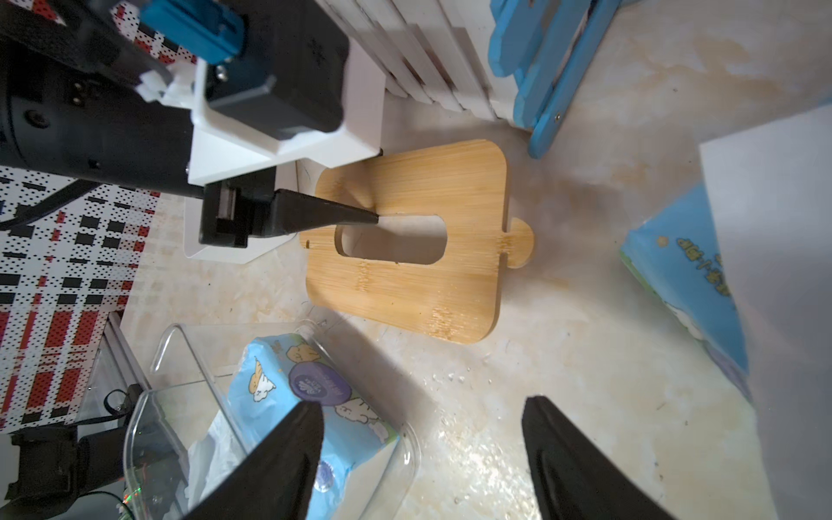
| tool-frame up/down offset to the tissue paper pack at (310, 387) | 9.3 cm down |
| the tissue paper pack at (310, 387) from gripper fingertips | 15.4 cm |
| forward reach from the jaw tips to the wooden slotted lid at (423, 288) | 9.6 cm |
